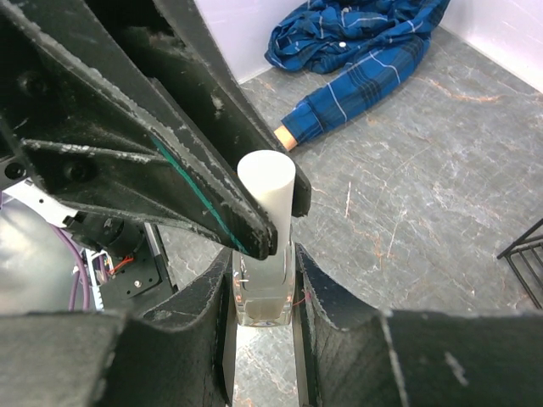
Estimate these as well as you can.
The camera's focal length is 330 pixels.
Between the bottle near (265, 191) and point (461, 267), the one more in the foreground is the bottle near (265, 191).
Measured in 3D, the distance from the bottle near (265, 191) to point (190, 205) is 0.024 metres.
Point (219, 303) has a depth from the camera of 0.106 metres.
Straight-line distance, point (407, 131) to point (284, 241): 0.556 metres.
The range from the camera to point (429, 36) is 0.637 metres.
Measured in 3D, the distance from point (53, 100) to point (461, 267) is 0.505 metres.
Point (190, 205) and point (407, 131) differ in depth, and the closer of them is point (190, 205).
